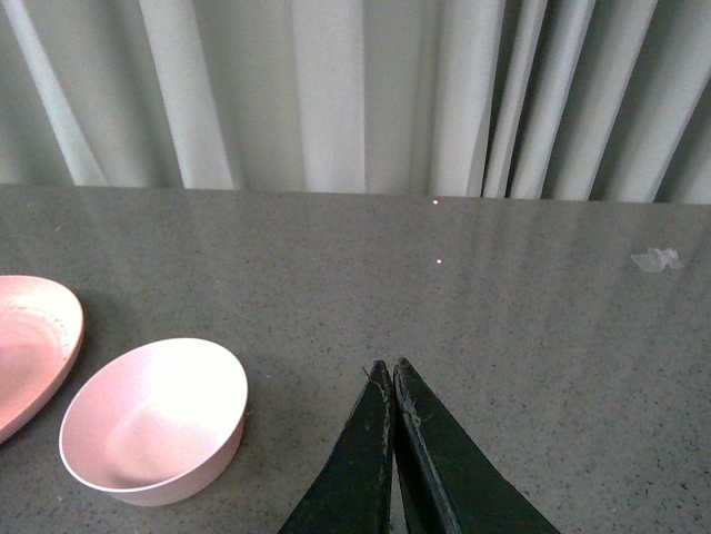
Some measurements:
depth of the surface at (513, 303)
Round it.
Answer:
45 centimeters
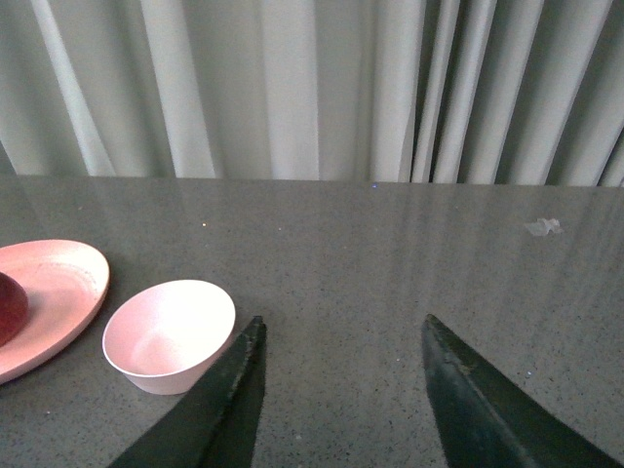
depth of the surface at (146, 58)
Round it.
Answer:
64 centimeters
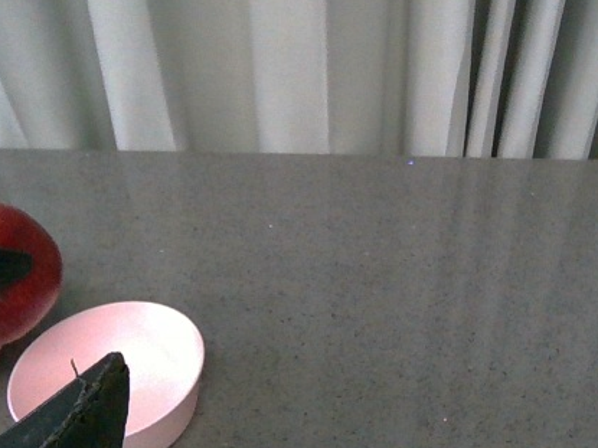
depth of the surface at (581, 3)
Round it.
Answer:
60 centimeters
